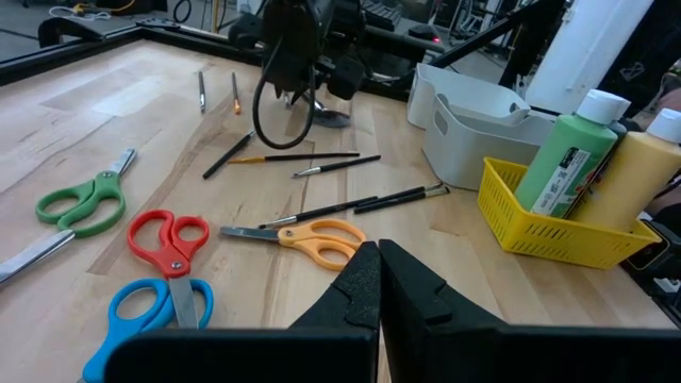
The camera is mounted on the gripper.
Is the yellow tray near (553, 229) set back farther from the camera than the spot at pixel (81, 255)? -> yes
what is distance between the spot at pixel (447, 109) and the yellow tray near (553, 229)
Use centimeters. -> 20.1
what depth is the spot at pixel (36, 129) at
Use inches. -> 13.4
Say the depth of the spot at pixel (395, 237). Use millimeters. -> 333
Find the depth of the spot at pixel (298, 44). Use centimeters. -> 36.9
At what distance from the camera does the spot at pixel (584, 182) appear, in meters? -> 0.314
